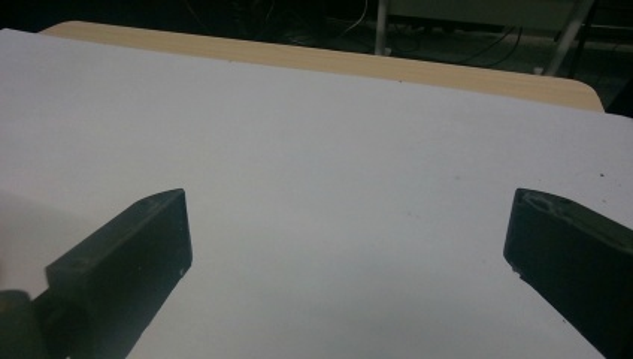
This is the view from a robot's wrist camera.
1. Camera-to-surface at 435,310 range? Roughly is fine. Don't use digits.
seventeen centimetres
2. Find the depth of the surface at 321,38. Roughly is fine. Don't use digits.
one hundred seventy-one centimetres
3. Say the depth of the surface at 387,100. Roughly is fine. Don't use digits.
thirty-one centimetres
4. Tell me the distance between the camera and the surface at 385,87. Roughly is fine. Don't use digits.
thirty-two centimetres
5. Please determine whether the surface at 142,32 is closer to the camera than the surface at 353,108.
no
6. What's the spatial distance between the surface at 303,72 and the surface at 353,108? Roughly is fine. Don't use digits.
nine centimetres
